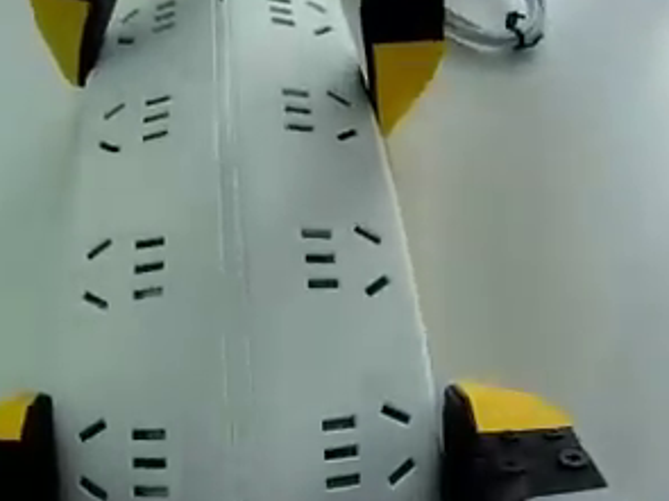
Okay, the white power strip at pixel (227,266) versus point (325,17): which one's closer to the camera?

The white power strip at pixel (227,266) is closer.

what depth is point (361,200) at
A rough figure will do.

Maybe 12 cm.

What's the depth to point (69,298)? A rough figure will do.

The camera is 10 cm from point (69,298).

What distance separates point (10,393) from the camera? A rough figure will do.

Around 11 cm.

